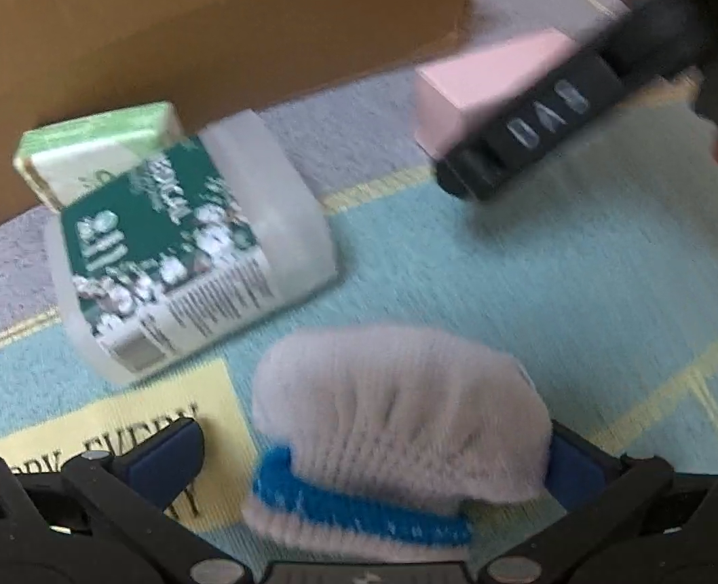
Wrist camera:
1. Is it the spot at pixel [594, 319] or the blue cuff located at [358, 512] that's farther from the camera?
The spot at pixel [594, 319] is deeper.
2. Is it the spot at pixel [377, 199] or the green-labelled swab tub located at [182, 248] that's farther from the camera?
The spot at pixel [377, 199] is deeper.
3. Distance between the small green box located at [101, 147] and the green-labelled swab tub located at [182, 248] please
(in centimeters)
It comes to 5.8 cm.
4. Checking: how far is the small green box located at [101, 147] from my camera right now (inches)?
It's roughly 6.0 in from the lens.
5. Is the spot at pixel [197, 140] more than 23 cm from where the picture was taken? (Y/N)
N
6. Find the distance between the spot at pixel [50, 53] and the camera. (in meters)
About 0.137 m.
